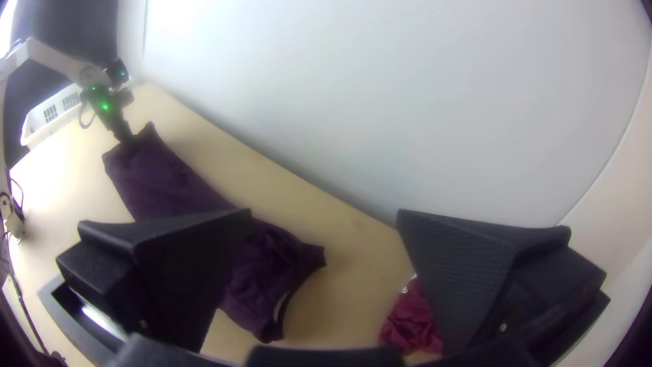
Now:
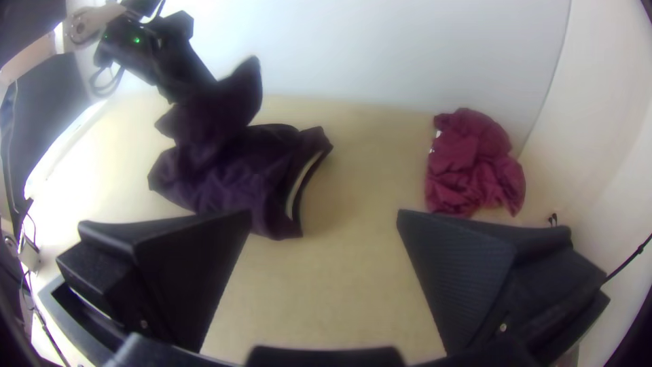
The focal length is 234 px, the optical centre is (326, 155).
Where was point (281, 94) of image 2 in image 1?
[299, 160]
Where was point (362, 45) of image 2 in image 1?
[392, 156]
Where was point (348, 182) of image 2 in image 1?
[328, 300]
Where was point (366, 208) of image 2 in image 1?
[333, 327]
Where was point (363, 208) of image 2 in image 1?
[331, 327]
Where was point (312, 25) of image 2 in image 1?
[354, 116]
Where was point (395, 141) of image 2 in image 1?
[381, 268]
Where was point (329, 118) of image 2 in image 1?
[334, 224]
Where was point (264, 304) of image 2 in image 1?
out of view
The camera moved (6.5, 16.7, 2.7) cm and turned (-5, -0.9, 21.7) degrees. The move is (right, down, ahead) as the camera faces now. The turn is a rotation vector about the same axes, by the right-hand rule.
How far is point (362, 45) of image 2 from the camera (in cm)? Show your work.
Match in image 1: (392, 156)
Lens distortion: too large to triangulate
Depth by eye ≈ 54.2 cm
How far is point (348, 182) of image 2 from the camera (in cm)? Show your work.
Match in image 1: (328, 300)
Lens distortion: too large to triangulate
Depth by eye ≈ 35.6 cm
